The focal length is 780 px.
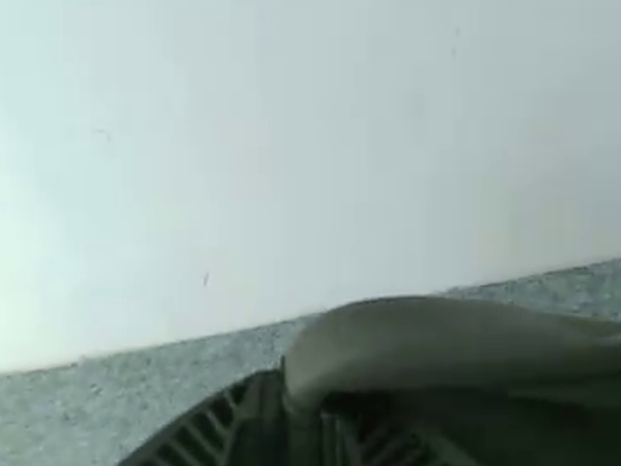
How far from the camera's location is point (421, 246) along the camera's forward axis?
1.792 ft

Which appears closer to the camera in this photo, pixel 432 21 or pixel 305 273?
pixel 432 21

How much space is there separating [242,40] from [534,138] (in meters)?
0.192

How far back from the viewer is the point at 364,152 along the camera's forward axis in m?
0.497

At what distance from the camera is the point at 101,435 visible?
0.535 m

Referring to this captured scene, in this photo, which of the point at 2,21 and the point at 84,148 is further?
the point at 84,148

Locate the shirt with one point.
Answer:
(569, 360)

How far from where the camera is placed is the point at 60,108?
472 mm

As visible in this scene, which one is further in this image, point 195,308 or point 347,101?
point 195,308

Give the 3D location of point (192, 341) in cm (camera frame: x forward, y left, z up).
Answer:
(58.1, 8.7, -8.0)

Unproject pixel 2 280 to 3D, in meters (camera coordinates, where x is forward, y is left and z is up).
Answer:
(0.555, 0.214, -0.034)

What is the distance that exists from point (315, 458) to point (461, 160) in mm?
403

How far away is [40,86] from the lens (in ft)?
1.517

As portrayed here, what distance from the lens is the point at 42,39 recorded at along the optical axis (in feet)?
1.458

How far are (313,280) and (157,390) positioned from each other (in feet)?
0.441

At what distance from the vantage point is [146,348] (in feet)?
1.934

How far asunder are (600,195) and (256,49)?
0.820ft

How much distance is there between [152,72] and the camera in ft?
1.506
